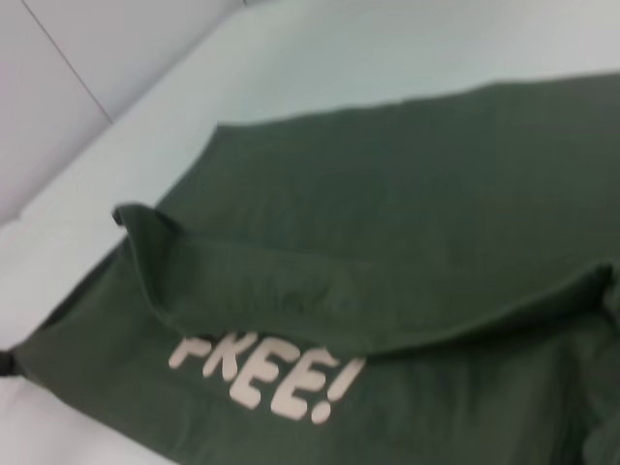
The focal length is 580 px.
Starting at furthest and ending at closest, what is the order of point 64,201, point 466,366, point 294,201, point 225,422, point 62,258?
1. point 64,201
2. point 62,258
3. point 294,201
4. point 225,422
5. point 466,366

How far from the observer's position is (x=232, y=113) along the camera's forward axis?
0.792 meters

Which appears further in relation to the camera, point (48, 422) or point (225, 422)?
point (48, 422)

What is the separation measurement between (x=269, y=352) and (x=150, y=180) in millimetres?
395

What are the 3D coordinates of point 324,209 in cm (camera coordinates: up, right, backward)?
(2.3, 0.8, -52.6)

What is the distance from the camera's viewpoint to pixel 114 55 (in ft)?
3.189

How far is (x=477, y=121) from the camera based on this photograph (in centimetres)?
52.8

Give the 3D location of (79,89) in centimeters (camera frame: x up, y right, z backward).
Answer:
(22.9, -37.1, -93.2)

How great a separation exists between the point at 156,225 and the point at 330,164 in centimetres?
17.9

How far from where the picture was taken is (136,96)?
1.010 m

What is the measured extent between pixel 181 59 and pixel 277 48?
0.250 metres

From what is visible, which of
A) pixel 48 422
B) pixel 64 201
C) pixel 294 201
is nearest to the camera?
pixel 48 422

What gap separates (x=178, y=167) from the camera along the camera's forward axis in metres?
0.736

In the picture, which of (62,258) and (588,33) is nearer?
(588,33)

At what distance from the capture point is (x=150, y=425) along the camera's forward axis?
41.6cm

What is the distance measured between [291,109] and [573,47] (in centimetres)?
31.8

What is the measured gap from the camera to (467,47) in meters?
0.645

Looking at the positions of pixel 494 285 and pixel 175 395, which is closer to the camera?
pixel 494 285

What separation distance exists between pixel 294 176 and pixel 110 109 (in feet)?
1.701

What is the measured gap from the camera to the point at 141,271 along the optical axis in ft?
1.742

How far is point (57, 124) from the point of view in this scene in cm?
91.1

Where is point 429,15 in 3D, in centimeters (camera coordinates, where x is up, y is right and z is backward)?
(28.0, 14.5, -75.5)

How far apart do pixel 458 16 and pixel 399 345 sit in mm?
494
